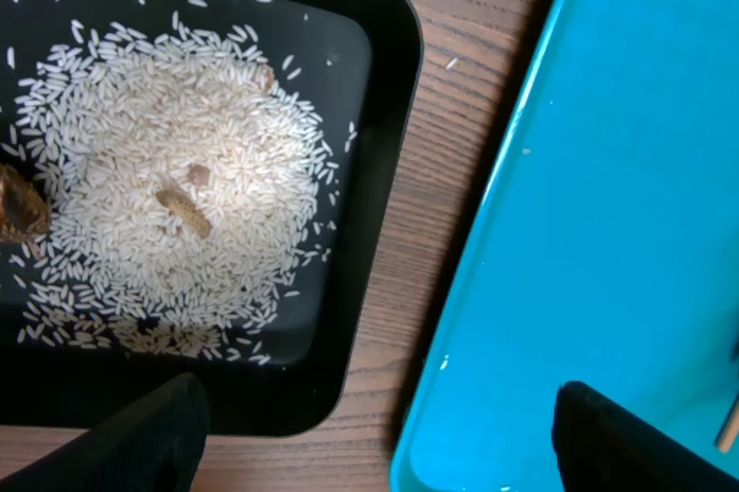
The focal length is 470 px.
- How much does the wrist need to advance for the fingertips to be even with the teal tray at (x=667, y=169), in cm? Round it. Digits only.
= 17
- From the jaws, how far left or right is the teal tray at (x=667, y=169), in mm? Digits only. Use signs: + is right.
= 154
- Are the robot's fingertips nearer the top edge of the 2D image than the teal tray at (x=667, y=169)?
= no
